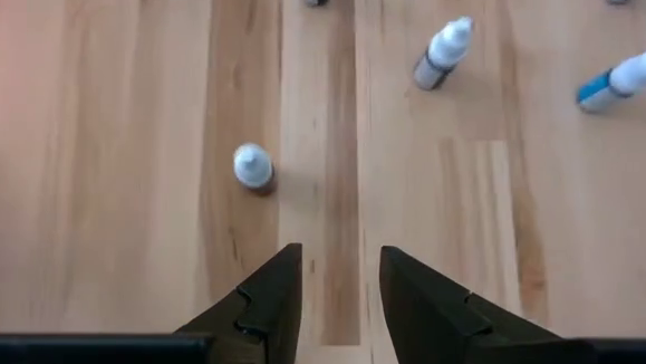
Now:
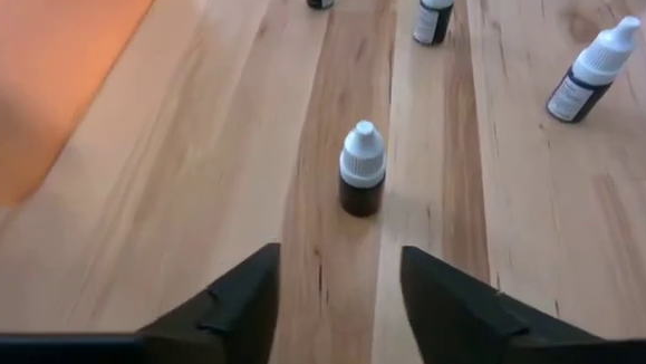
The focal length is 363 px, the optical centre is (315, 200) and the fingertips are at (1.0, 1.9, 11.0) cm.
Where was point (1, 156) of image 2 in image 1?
out of view
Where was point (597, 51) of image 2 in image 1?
[442, 44]
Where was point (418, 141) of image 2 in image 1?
[306, 119]
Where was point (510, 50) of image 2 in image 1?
[390, 9]
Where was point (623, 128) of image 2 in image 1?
[467, 93]
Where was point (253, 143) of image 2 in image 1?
[161, 131]
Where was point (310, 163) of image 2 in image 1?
[215, 147]
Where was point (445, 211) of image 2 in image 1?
[328, 184]
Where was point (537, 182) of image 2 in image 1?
[398, 150]
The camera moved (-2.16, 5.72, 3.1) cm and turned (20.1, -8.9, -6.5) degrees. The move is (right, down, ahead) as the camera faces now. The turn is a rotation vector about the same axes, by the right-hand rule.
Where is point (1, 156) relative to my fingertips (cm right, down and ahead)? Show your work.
Match in image 1: out of view, so can't triangulate
Estimated depth ≈ 16.7 cm
Right of the camera ≈ -14.7 cm
Down from the camera ≈ -2.0 cm
From the fingertips = (right, down, depth) - fingertips = (-14.7, -2.0, 16.7) - (1.0, 1.9, 11.0) = (-15.7, -3.9, 5.7) cm
Between the fingers? no
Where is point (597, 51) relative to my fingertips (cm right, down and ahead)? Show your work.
Match in image 1: (442, 44)
Lens distortion: small
Without the rotation = (442, 44) rotated by (-20.1, 8.9, 6.5) degrees = (507, 192)
Disparity in y = 192 - 51 = 141 px
Pixels from centre = 192 - 200 = -8 px
Depth = (focal length * move down - pixels from centre * move ahead) / disparity = (363 * 5.72 - (-8) * 3.1) / 141 = (2076.36 - (-24.8)) / 141 = 2101.16 / 141 = 14.9 cm
Right of the camera ≈ 11.8 cm
Down from the camera ≈ -6.2 cm
From the fingertips = (right, down, depth) - fingertips = (11.8, -6.2, 14.9) - (1.0, 1.9, 11.0) = (10.8, -8.1, 3.9) cm
Between the fingers? no
